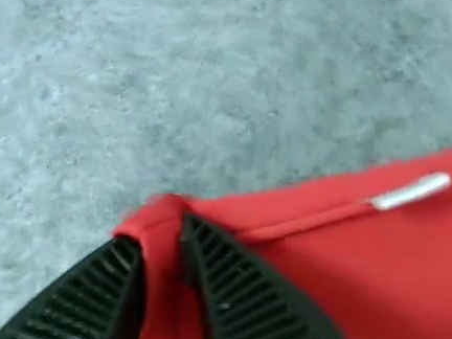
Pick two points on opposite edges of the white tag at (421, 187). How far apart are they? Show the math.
Physical span ~ 1.7 cm
Edges: (375, 207), (450, 175)
Span in pixels = sqrt((450 - 375)**2 + (207 - 175)**2) = 82 px
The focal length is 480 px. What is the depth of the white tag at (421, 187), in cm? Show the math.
Distance from the camera = focal length * physical span / span in pixels = 480 * 1.7 / 82 = 10.0 cm
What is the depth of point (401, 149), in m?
0.105
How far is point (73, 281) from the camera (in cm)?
9.8
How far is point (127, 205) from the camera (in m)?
0.116
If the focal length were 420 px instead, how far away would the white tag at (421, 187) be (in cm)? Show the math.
Distance from the camera = focal length * physical span / span in pixels = 420 * 1.7 / 82 = 8.7 cm
